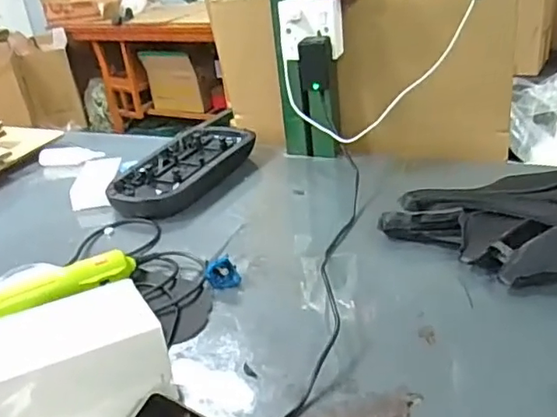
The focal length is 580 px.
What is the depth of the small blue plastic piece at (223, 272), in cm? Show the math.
Opposite edges: (218, 257), (233, 288)
True size: about 4.1 cm
Size in pixels = sqrt((233 - 218)^2 + (288 - 257)^2) = 34 px
Depth = focal length * true size / size in pixels = 580 * 4.1 / 34 = 69.9 cm
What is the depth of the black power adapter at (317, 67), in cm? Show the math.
Opposite edges: (314, 36), (316, 90)
True size: about 8.1 cm
Size in pixels = sqrt((316 - 314)^2 + (90 - 36)^2) = 54 px
Depth = focal length * true size / size in pixels = 580 * 8.1 / 54 = 87.0 cm
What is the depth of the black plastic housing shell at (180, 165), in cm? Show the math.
Opposite edges: (119, 214), (245, 129)
True size: about 26.3 cm
Size in pixels = sqrt((245 - 119)^2 + (214 - 129)^2) = 152 px
Depth = focal length * true size / size in pixels = 580 * 26.3 / 152 = 100.4 cm
